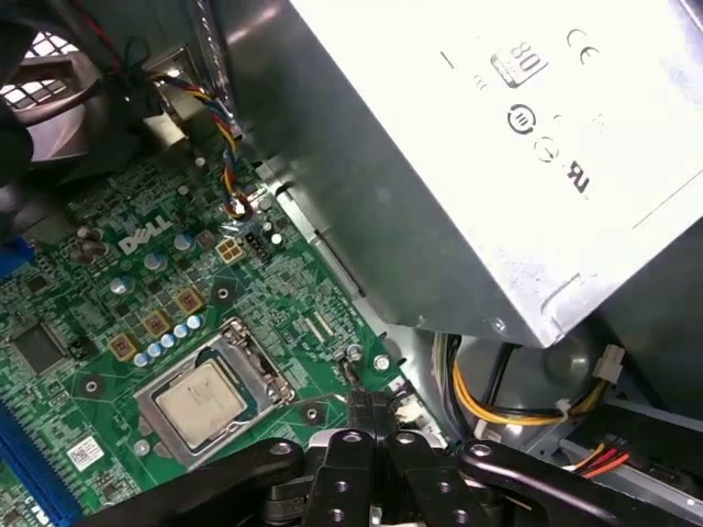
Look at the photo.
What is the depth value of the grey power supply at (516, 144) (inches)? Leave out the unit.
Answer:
3.6
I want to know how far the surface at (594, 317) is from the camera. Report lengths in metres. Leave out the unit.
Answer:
0.246
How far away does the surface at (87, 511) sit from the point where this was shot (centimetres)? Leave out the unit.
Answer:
20.0
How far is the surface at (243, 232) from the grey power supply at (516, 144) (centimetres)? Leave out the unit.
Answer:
15.8
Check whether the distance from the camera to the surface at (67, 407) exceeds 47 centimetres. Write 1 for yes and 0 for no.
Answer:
0
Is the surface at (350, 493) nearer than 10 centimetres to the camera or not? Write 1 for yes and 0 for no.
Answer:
1
